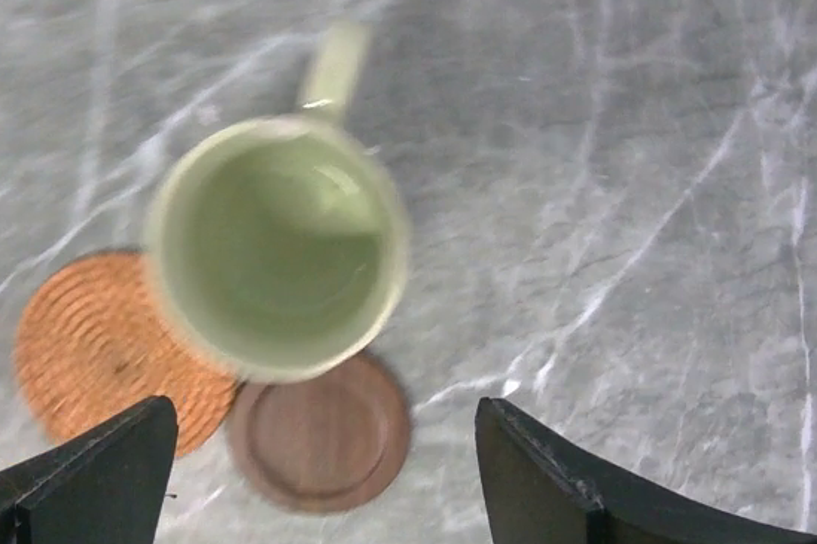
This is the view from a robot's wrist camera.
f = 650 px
1. From the wrist camera view, how far is the pale cream-green cup near (280, 250) from the fingertips, in millimeters? Roughly is fine. Leave out the unit.
168
